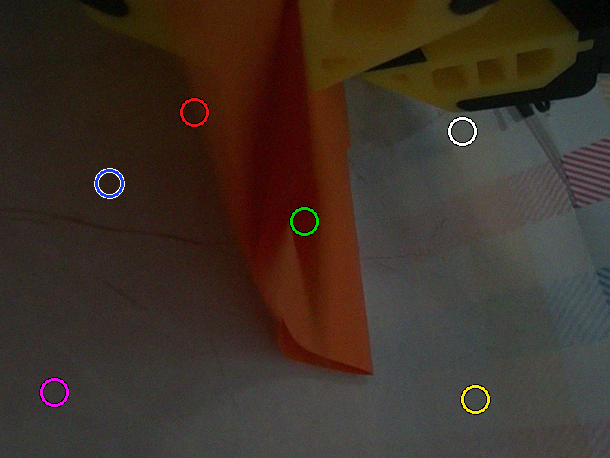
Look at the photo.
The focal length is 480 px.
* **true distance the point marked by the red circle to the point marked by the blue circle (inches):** 1.0
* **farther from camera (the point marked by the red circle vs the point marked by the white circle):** point marked by the white circle
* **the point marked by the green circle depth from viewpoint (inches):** 3.5
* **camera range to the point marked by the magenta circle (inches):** 2.0
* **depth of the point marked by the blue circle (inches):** 2.6
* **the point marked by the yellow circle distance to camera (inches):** 5.5
